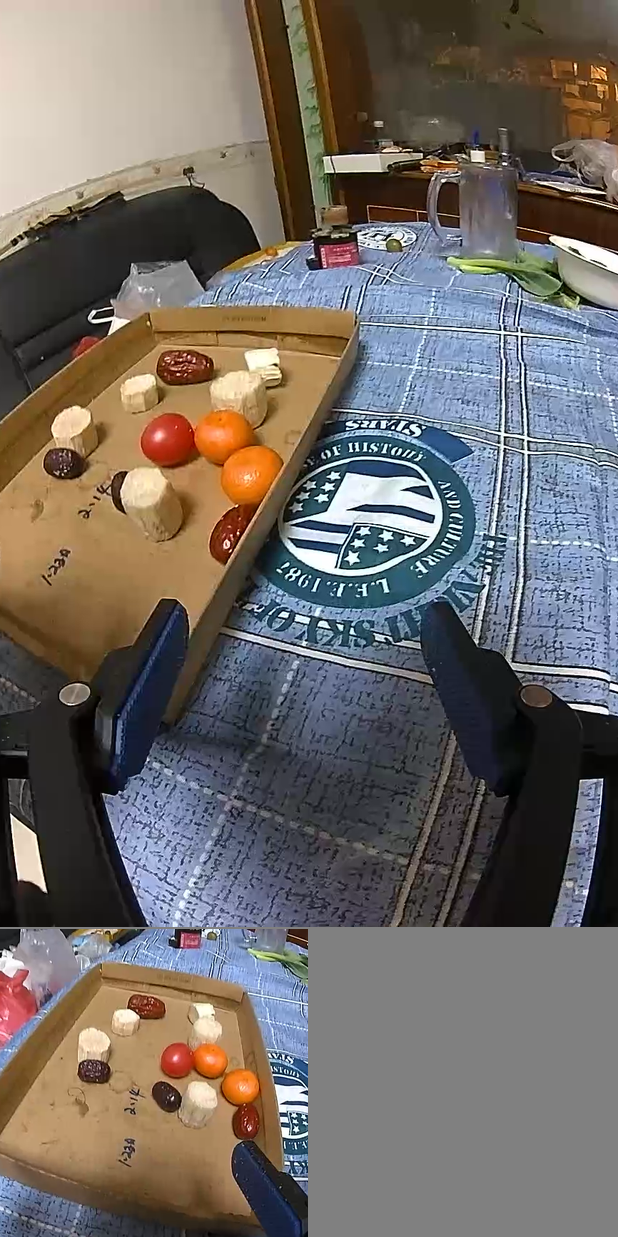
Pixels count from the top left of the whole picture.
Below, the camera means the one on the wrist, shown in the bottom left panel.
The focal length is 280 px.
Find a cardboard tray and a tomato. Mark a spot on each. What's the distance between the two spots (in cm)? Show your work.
Cardboard tray: at (34, 1045), depth ~ 23.7 cm
Tomato: at (176, 1059), depth ~ 23.7 cm
Difference in the image plane ~ 12.4 cm
Depth difference = 23.7 - 23.7 = 0.0 cm
Straight-line distance = sqrt(difference in the image plane**2 + depth difference**2) = sqrt(12.4**2 + 0.0**2) = 12.4 cm
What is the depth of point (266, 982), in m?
0.42
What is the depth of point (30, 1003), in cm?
75.6
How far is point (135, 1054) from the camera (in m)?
0.27
